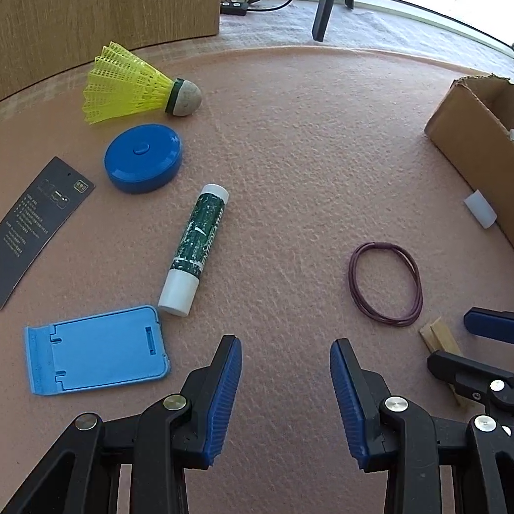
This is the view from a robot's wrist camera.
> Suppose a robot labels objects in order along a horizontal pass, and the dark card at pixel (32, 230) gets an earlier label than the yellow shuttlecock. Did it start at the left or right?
Left
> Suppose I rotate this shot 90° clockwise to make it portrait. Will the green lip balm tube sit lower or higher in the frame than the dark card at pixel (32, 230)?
Lower
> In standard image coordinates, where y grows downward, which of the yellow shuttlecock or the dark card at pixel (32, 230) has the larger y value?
The dark card
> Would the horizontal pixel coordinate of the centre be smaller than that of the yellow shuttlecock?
No
